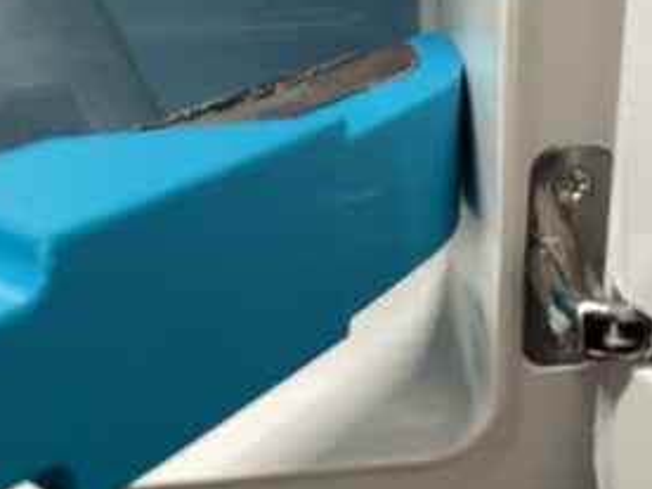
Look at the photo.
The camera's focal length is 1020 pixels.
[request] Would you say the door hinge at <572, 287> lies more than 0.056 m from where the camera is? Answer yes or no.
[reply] Yes.
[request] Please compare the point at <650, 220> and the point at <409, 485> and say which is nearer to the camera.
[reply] The point at <650, 220>.
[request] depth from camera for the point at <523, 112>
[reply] 0.134 m.
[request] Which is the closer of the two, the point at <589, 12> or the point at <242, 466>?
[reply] The point at <589, 12>.
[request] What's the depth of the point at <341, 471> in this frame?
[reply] 0.161 m.
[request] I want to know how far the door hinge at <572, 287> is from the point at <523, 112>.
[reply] 0.024 m.
